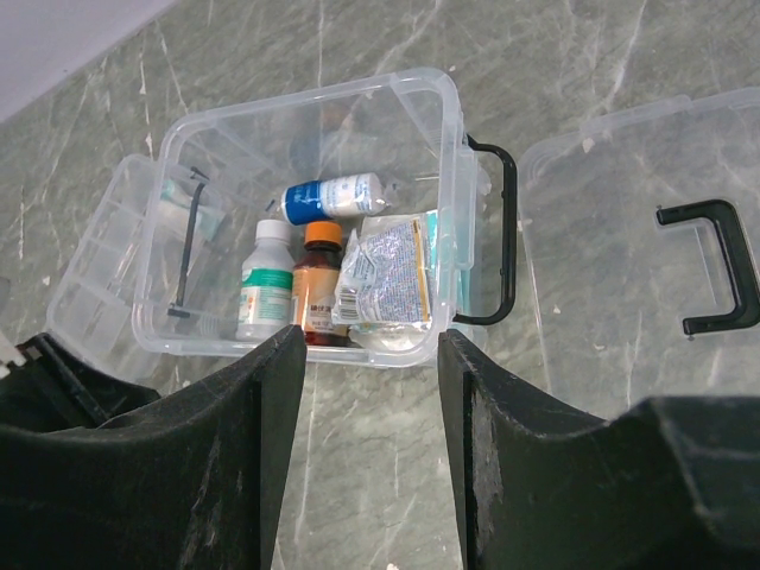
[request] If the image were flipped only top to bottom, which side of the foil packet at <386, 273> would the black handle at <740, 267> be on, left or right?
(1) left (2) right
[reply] 2
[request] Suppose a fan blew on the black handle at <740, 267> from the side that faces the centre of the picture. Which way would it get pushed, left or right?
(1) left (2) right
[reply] 2
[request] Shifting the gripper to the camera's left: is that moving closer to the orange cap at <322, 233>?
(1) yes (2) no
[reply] 1
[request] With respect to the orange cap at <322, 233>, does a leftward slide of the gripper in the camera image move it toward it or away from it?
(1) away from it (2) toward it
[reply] 2
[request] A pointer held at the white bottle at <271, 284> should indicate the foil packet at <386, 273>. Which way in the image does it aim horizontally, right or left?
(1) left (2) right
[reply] 2
